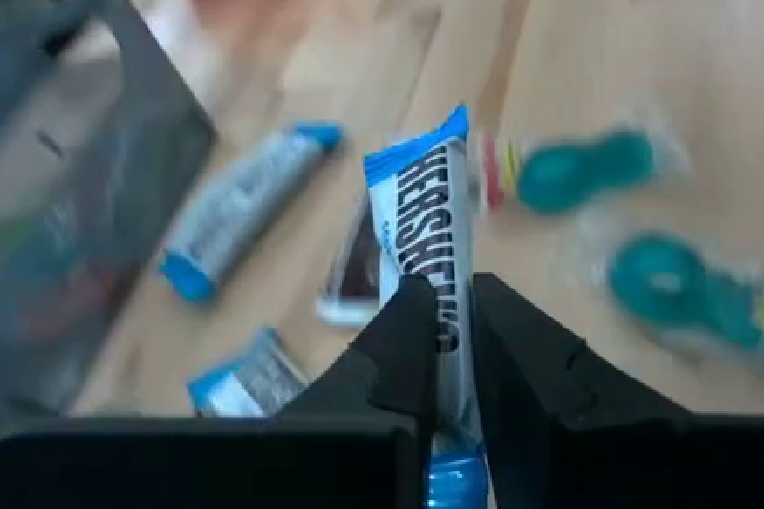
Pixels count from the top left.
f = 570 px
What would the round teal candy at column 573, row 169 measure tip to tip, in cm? 4 cm
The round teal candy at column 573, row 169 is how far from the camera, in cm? 19 cm
